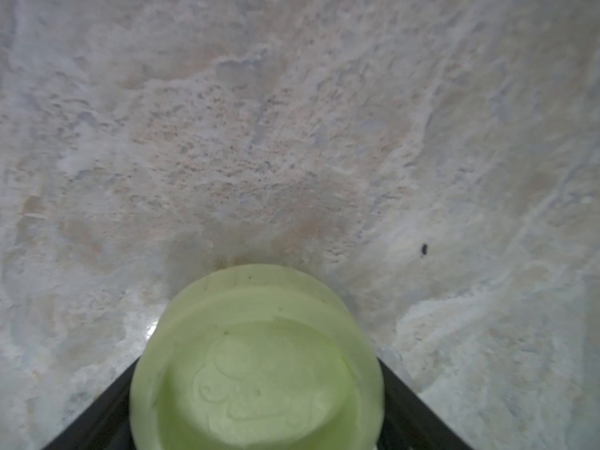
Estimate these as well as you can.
Q: Compute the depth of point (86, 294) in camera coordinates. (in cm)
A: 9.0
Q: Work out how far point (45, 183) is from the camera's viewpoint. (in cm)
A: 7.3
Q: Which sits in front relative to the camera, point (411, 231) or point (142, 108)?
A: point (142, 108)
Q: Relative to the camera, is point (374, 123) farther off than point (29, 432)? Write 1 for yes and 0 for no.
A: 0
Q: please estimate depth for point (402, 31)
(in cm)
A: 7.5
Q: How far does point (86, 294) sit from point (374, 123)? (in cm)
A: 12.2
Q: In three-dimensional space, how far apart are point (45, 183) and point (142, 108)? (in cm)
A: 4.3
